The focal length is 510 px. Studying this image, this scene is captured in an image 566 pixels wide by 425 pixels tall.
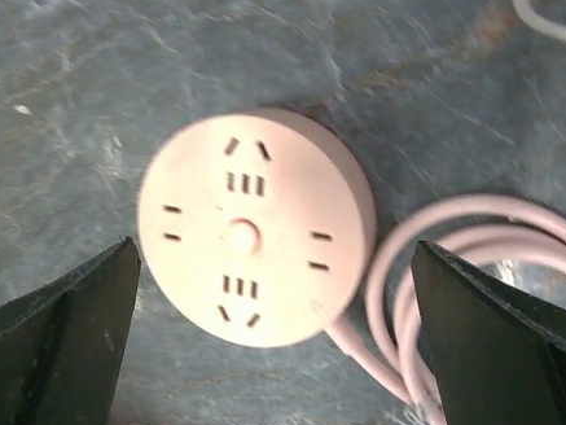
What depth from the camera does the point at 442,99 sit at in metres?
0.197

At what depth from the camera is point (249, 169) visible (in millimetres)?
200

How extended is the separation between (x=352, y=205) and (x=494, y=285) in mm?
87

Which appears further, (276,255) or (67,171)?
(67,171)

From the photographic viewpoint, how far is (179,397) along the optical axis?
0.927 feet

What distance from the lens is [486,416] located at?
3.96 inches

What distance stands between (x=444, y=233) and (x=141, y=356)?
177mm

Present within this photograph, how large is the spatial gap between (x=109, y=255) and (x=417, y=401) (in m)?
0.148

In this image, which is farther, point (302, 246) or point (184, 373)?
point (184, 373)

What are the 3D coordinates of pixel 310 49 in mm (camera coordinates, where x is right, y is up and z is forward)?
(11, 68, 208)

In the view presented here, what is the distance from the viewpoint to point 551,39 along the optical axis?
18.0 centimetres

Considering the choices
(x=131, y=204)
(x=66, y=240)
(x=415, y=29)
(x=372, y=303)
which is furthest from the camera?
(x=66, y=240)

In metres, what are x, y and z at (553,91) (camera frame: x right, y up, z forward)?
(0.100, 0.045, 0.185)

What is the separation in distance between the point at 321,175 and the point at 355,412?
0.126 metres

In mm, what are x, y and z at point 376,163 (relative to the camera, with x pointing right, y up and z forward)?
(39, 21, 213)

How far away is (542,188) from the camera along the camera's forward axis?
0.195 metres

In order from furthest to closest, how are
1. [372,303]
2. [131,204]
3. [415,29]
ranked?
[131,204] → [372,303] → [415,29]

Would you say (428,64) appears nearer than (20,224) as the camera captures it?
Yes

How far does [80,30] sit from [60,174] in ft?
0.249

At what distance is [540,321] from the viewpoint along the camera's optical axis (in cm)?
8.8

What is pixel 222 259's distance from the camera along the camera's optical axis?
21.6cm

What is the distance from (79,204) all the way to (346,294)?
153mm

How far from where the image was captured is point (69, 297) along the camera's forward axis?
0.341ft
